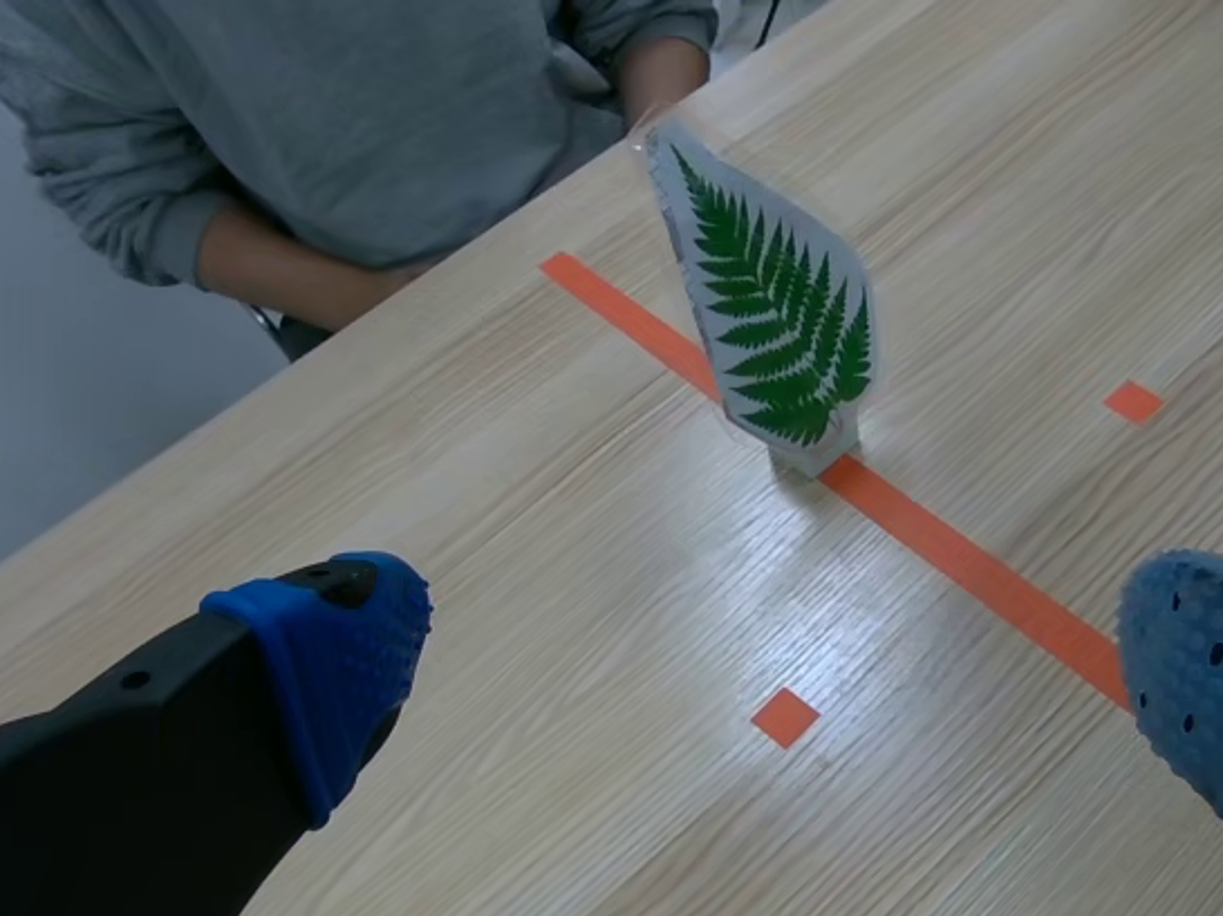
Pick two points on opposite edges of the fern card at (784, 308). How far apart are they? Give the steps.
Actual span ≈ 13.5 cm
Opposite edges: (740, 170), (833, 460)
Span in the image = sqrt((833 - 740)^2 + (460 - 170)^2) = 305 px
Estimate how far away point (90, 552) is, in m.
0.50
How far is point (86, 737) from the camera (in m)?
0.07
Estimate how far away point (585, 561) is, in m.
0.42
